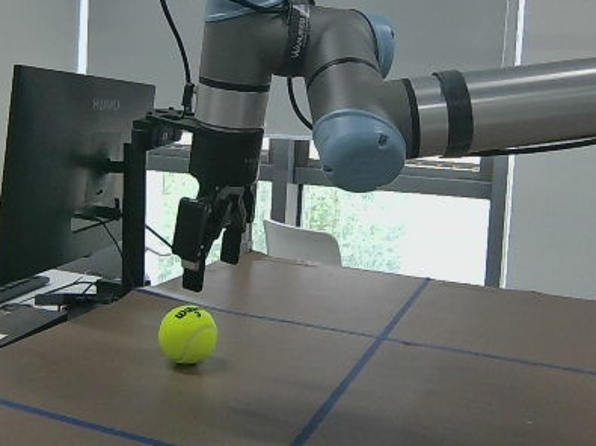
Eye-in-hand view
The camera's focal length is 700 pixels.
- Would you mind estimating how wide the yellow tennis ball is?
A. 6.6 centimetres
B. 10.4 centimetres
- A
- Find the distance between the yellow tennis ball and the camera.
A. 144.6 centimetres
B. 261.4 centimetres
C. 79.9 centimetres
- C
